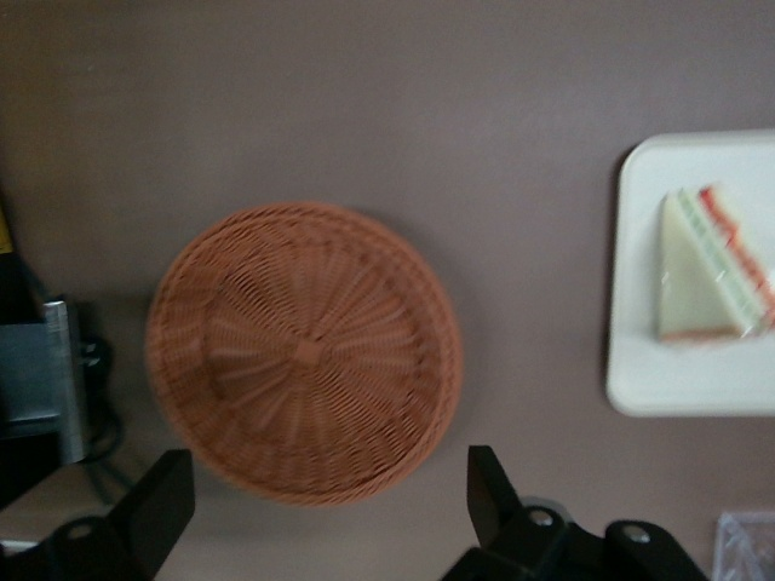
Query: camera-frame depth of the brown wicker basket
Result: Roughly 48.0 cm.
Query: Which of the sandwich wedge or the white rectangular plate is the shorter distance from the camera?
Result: The sandwich wedge.
